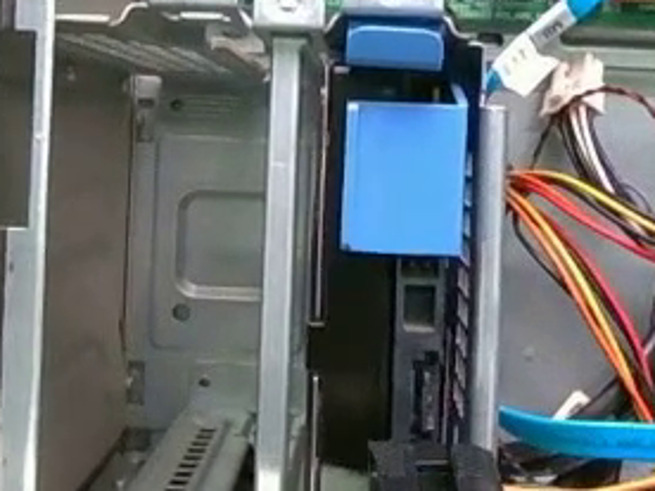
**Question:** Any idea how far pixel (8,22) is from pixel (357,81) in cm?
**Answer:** About 5.9 centimetres

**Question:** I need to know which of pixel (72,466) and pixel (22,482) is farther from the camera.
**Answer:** Pixel (72,466)

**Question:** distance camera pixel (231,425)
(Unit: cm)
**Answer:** About 31.0 centimetres

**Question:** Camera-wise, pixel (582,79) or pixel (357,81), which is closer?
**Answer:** Pixel (357,81)

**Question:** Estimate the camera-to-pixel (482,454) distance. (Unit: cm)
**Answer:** About 15.4 centimetres

